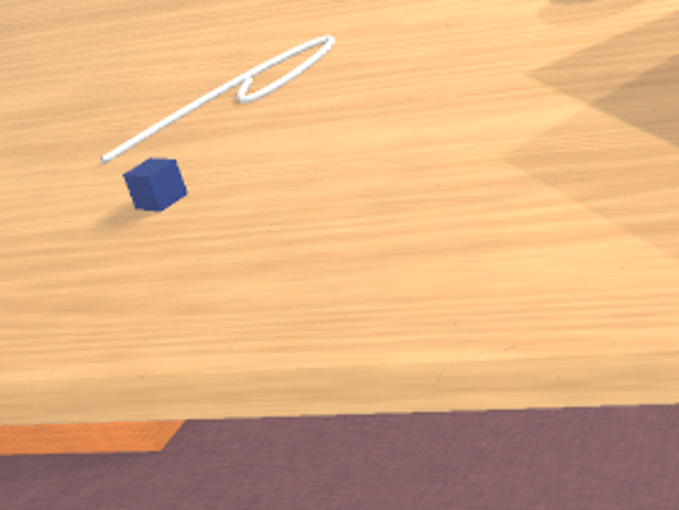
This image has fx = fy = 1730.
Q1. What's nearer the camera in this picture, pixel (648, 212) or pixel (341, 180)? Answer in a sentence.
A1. Looking at pixel (648, 212) and pixel (341, 180), what sits nearer the lens is pixel (648, 212).

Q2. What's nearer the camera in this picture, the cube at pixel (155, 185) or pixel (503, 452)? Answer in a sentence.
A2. Looking at the cube at pixel (155, 185) and pixel (503, 452), what sits nearer the lens is the cube at pixel (155, 185).

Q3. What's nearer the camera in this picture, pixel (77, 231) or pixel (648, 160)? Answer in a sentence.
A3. Looking at pixel (77, 231) and pixel (648, 160), what sits nearer the lens is pixel (648, 160).

